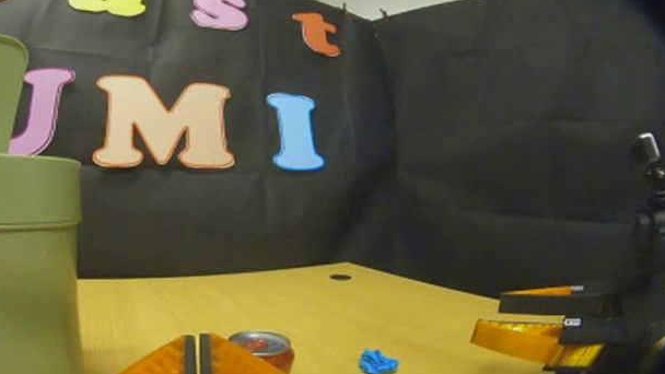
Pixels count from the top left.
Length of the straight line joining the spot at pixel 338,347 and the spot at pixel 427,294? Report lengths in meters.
About 0.377 meters
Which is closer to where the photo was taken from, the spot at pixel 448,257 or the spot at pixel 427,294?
The spot at pixel 427,294
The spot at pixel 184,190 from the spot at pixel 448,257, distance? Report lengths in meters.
About 0.750 meters
